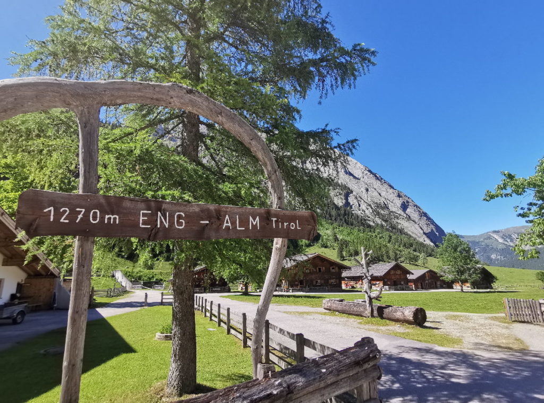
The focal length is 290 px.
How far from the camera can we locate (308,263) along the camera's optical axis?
6875mm

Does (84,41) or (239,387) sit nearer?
(239,387)

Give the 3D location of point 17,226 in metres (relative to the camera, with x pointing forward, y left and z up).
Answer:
(2.01, 1.75, -0.18)

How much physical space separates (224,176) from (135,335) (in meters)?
10.00

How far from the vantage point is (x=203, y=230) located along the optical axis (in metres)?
2.89

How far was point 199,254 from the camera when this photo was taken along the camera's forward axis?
496 centimetres

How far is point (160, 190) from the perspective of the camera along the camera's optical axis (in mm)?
5145

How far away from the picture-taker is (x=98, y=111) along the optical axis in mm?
2830

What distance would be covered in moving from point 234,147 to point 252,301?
24.6 metres

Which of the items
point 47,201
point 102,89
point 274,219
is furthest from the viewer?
point 274,219

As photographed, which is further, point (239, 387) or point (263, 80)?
point (263, 80)

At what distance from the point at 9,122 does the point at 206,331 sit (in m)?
11.5

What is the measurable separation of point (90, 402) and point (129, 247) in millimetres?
3738

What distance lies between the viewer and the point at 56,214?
7.45ft

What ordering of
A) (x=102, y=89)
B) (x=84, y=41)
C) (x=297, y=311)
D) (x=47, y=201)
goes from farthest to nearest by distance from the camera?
1. (x=297, y=311)
2. (x=84, y=41)
3. (x=102, y=89)
4. (x=47, y=201)

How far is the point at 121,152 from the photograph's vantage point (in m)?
4.98

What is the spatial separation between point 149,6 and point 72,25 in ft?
5.49

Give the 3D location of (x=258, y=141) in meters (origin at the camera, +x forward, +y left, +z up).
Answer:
(3.84, 0.17, 0.79)

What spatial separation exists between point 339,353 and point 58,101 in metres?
4.73

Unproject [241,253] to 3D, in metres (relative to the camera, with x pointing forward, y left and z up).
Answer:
(5.71, 0.59, -1.01)

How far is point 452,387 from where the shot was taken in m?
6.46

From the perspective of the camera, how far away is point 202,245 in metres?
4.89

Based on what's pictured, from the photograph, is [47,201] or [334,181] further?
[334,181]
